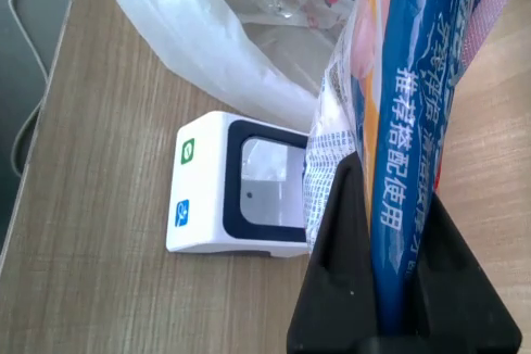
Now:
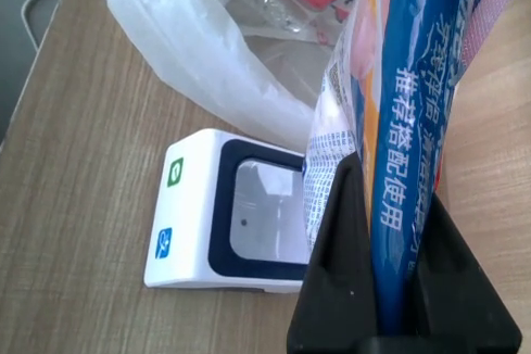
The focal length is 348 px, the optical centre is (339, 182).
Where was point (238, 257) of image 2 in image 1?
[248, 223]
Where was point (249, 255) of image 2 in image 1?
[257, 221]
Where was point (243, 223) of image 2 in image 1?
[249, 195]
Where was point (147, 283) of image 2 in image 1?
[169, 249]
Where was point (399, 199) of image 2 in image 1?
moved
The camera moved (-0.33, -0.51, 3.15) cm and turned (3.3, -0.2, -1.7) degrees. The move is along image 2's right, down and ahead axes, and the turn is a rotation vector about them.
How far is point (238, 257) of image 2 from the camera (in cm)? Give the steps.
In image 1: (248, 223)
Lens distortion: small
Without the rotation = (248, 223) rotated by (-3.3, 0.2, 1.7) degrees = (247, 241)
Parallax in y = 241 - 257 = -16 px
Pixels from centre = 241 - 182 = 59 px
Depth = (focal length × move down - pixels from centre × move ahead) / parallax = (348 × (-0.51) - 59 × 3.15) / (-16) = (-177.48 - 185.85) / (-16) = -363.33 / (-16) = 22.7 cm
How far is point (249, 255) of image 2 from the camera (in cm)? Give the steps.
In image 1: (257, 221)
Lens distortion: small
Without the rotation = (257, 221) rotated by (-3.3, 0.2, 1.7) degrees = (256, 239)
Parallax in y = 239 - 255 = -16 px
Pixels from centre = 239 - 182 = 57 px
Depth = (focal length × move down - pixels from centre × move ahead) / parallax = (348 × (-0.51) - 57 × 3.15) / (-16) = (-177.48 - 179.55) / (-16) = -357.03 / (-16) = 22.3 cm
